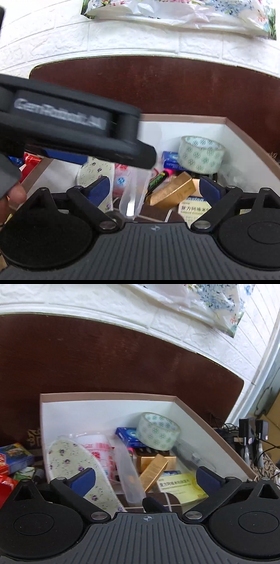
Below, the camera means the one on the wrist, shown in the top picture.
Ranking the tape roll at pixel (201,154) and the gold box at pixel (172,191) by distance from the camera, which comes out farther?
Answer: The tape roll.
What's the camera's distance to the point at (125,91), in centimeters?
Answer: 32.6 cm.
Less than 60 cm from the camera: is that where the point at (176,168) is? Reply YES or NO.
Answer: YES.
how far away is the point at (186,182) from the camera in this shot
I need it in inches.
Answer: 9.0 in.
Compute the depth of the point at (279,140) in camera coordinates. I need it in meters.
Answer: 0.326 m.
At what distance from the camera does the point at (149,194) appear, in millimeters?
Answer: 242 mm.
